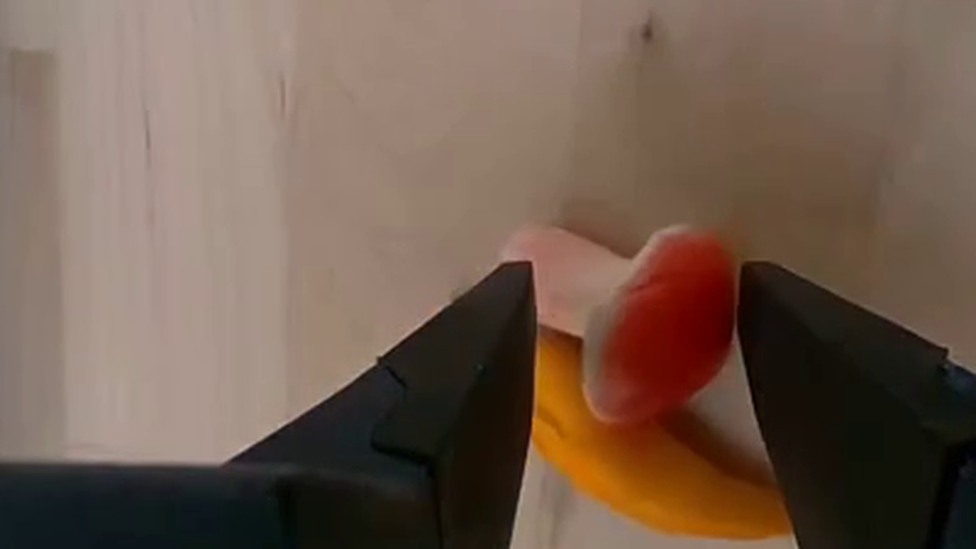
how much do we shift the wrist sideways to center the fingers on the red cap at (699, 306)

right: 7 millimetres

